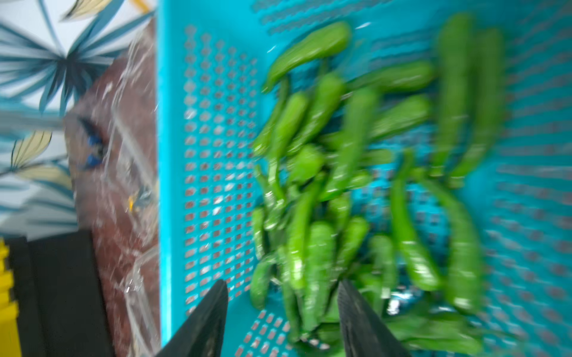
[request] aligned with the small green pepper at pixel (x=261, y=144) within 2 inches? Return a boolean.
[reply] true
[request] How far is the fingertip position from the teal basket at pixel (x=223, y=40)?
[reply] Approximately 8.5 inches.
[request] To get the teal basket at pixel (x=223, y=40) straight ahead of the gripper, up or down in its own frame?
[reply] Move the gripper up.
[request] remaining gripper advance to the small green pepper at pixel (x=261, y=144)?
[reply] Close to 5.9 inches.
